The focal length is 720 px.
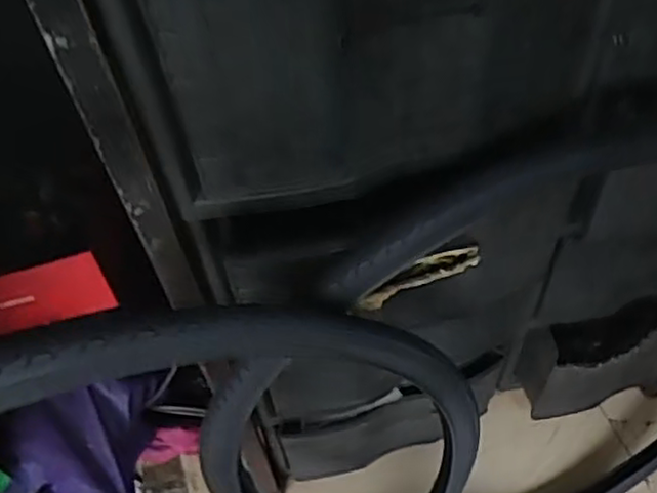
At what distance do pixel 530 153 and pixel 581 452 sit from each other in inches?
25.60

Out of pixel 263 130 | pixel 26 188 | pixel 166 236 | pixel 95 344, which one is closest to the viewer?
pixel 95 344

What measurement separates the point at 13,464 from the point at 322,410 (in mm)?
332

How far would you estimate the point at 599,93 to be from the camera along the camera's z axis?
1.881 ft

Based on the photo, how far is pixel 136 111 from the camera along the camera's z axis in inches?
17.55

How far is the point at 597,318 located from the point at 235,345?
608 millimetres

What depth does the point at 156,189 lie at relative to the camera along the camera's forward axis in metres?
0.494

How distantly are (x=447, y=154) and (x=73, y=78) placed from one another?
260 millimetres

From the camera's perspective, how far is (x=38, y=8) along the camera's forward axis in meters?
0.378

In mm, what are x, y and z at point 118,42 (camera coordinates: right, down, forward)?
(-111, -109, 411)

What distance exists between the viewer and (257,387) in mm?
579

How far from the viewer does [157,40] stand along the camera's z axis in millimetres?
413

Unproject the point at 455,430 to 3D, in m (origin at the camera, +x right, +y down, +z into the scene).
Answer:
(0.121, 0.175, 0.663)

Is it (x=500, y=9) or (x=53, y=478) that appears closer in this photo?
(x=500, y=9)

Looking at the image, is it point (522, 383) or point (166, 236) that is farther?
point (522, 383)

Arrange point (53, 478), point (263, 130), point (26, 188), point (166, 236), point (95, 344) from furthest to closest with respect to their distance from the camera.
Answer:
1. point (26, 188)
2. point (53, 478)
3. point (166, 236)
4. point (263, 130)
5. point (95, 344)

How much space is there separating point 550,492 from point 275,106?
751 mm

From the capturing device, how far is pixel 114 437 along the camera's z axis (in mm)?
850

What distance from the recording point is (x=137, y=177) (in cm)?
48.2

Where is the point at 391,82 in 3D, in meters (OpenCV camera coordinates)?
(0.042, -0.108, 0.477)

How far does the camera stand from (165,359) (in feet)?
1.485

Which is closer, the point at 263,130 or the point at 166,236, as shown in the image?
the point at 263,130

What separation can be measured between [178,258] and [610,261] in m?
0.486
